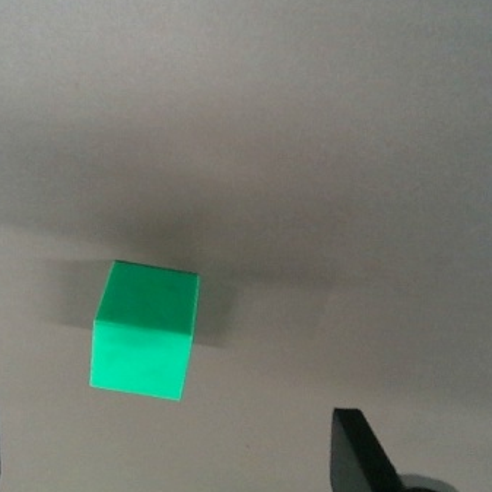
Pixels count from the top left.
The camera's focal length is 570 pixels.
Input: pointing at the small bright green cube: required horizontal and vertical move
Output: Left by 10 millimeters, then up by 25 millimeters
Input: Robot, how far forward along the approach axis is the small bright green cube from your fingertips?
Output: 36 millimeters
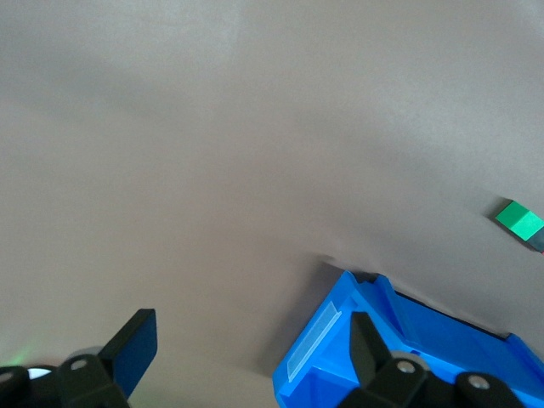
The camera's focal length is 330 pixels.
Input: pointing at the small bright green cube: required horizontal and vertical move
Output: Right by 349 millimeters, then up by 16 millimeters
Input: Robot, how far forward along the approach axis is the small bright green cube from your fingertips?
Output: 281 millimeters
